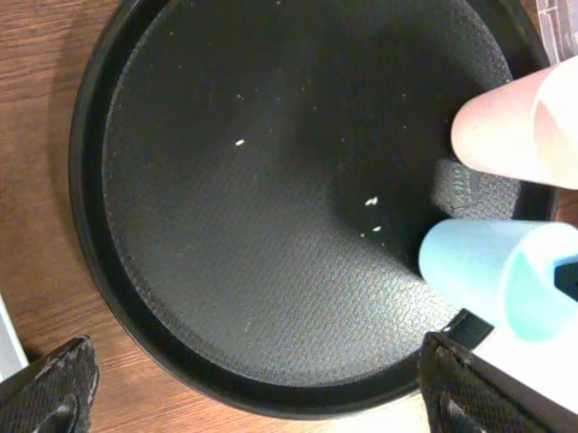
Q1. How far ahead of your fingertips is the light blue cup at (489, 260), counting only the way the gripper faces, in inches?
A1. 5.1 in

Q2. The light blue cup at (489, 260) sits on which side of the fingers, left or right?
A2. right

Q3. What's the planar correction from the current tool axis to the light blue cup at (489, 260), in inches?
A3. 5.5 in right, 2.1 in down

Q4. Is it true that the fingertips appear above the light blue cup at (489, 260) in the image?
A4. no

